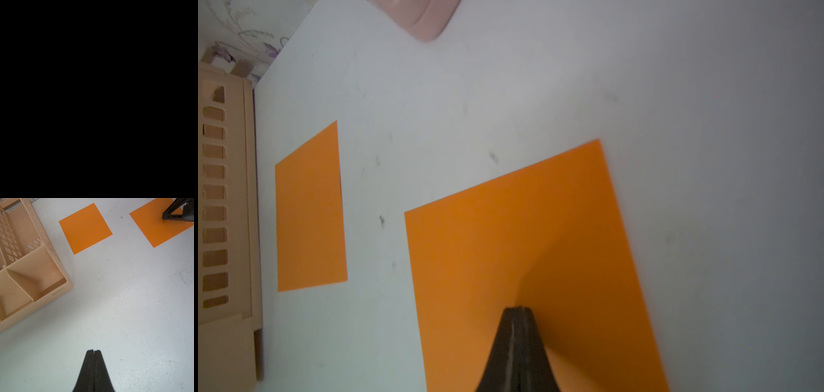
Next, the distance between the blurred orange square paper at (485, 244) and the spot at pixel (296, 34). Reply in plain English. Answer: The distance of the blurred orange square paper at (485, 244) from the spot at pixel (296, 34) is about 11 inches.
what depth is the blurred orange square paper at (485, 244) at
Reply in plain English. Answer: The z-distance from the camera to the blurred orange square paper at (485, 244) is 4 inches.
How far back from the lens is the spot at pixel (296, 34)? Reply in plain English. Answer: In camera coordinates, the spot at pixel (296, 34) has a depth of 8 inches.
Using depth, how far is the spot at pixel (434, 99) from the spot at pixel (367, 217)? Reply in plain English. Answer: The spot at pixel (434, 99) and the spot at pixel (367, 217) sit about 3 inches from each other.
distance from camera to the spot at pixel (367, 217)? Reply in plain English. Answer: Seen from the camera, the spot at pixel (367, 217) lies at a depth of 6 inches.
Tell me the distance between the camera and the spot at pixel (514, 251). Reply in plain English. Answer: In this image, the depth of the spot at pixel (514, 251) is roughly 4 inches.
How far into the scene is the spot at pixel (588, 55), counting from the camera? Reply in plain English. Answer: The depth at the spot at pixel (588, 55) is 3 inches.
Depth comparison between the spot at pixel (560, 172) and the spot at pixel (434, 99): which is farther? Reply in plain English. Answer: Depth comparison of the spot at pixel (560, 172) and the spot at pixel (434, 99): the farther is the spot at pixel (434, 99).
